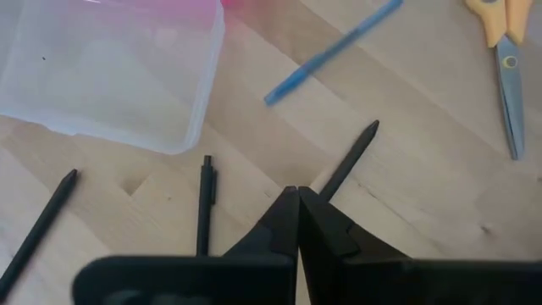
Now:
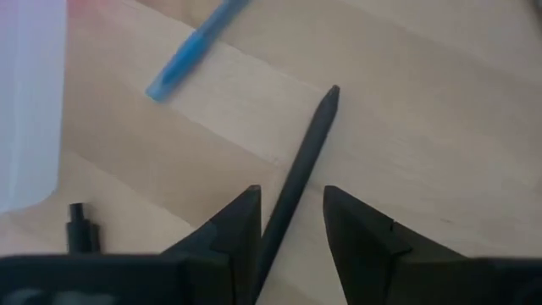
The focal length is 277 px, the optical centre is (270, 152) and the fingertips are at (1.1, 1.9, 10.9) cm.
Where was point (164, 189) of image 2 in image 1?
[262, 158]
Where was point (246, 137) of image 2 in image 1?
[317, 139]
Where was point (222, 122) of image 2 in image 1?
[304, 126]
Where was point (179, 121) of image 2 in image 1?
[279, 121]
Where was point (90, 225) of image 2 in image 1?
[213, 170]
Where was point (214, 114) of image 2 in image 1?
[301, 121]
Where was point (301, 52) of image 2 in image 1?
[360, 94]
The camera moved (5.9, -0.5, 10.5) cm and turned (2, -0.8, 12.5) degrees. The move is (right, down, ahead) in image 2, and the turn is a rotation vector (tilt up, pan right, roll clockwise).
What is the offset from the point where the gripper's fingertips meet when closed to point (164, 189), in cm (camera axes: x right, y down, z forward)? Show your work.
Same point in image 1: (262, 158)
Lens distortion: small
Without the rotation = (262, 158) rotated by (-2, 0.8, -12.5) degrees = (268, 169)
Parallax in x = 268 - 164 = 104 px
Pixels from centre = 268 - 270 = -2 px
Depth = (focal length × move right - pixels from centre × move ahead) / parallax = (277 × 5.9 - (-2) × 10.5) / 104 = (1634.3 - (-21)) / 104 = 1655.3 / 104 = 15.9 cm
Right of the camera = (x - centre x) × depth / focal length = (164 - 270) × 15.9 / 277 = -6.1 cm
Down from the camera = (y - centre y) × depth / focal length = (189 - 152) × 15.9 / 277 = 2.1 cm
Offset = (right, down, depth) - fingertips = (-6.1, 2.1, 15.9) - (1.1, 1.9, 10.9) = (-7.2, 0.2, 5.0) cm
Between the fingers? no
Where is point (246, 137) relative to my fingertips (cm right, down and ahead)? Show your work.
Same point in image 1: (317, 139)
Lens distortion: small
Without the rotation = (317, 139) rotated by (-2, 0.8, -12.5) degrees = (318, 138)
Parallax in x = 318 - 246 = 72 px
Pixels from centre = 318 - 270 = 48 px
Depth = (focal length × move right - pixels from centre × move ahead) / parallax = (277 × 5.9 - 48 × 10.5) / 72 = (1634.3 - 504) / 72 = 1130.3 / 72 = 15.7 cm
Right of the camera = (x - centre x) × depth / focal length = (246 - 270) × 15.7 / 277 = -1.4 cm
Down from the camera = (y - centre y) × depth / focal length = (137 - 152) × 15.7 / 277 = -0.9 cm
Offset = (right, down, depth) - fingertips = (-1.4, -0.9, 15.7) - (1.1, 1.9, 10.9) = (-2.5, -2.8, 4.8) cm
Between the fingers? no
